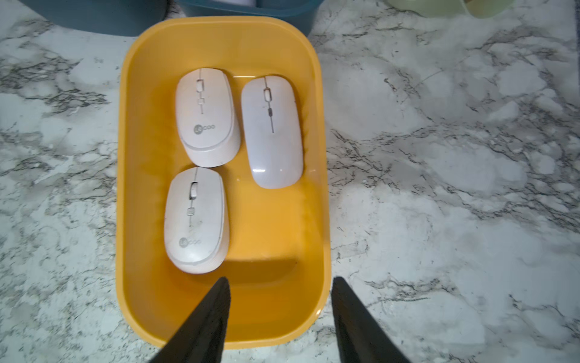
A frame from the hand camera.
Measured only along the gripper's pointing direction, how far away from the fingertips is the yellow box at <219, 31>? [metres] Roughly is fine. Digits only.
0.14

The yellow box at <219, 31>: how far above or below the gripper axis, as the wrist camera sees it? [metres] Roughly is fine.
up: 0.11

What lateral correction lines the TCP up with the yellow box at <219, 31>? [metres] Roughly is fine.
left: 0.06

